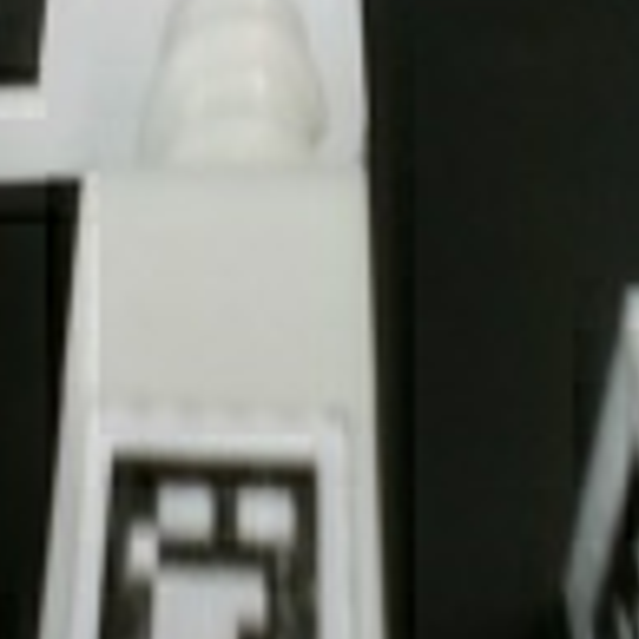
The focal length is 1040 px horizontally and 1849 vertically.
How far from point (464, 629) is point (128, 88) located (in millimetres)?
69

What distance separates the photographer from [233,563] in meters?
0.091

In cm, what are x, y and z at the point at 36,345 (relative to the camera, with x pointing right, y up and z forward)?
(-3.9, -0.2, 13.9)

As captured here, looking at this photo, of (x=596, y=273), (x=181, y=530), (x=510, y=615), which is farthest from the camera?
(x=596, y=273)

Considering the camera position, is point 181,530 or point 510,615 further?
point 510,615

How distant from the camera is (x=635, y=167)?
15.5cm

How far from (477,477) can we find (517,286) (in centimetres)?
2.0

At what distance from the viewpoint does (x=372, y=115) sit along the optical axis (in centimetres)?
15.8

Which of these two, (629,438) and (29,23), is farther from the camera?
(29,23)

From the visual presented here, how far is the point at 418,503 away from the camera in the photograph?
0.132m

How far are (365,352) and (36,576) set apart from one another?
4.9 centimetres

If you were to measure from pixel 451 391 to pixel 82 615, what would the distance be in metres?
0.064

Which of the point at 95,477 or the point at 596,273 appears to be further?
the point at 596,273

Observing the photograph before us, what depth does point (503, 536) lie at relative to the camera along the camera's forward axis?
0.430ft

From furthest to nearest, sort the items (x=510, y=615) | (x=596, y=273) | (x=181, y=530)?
1. (x=596, y=273)
2. (x=510, y=615)
3. (x=181, y=530)

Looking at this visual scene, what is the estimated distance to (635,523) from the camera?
0.106 meters

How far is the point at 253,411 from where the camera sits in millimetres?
97

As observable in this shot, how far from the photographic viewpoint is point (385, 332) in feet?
0.467

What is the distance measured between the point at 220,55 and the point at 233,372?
1.39 inches

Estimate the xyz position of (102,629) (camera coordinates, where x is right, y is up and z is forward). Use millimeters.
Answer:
(-19, -15, 87)

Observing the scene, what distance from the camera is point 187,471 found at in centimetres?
9.4

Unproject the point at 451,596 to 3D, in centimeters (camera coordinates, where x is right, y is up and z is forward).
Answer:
(1.6, -1.9, 12.8)

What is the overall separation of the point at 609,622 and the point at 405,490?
0.029 meters
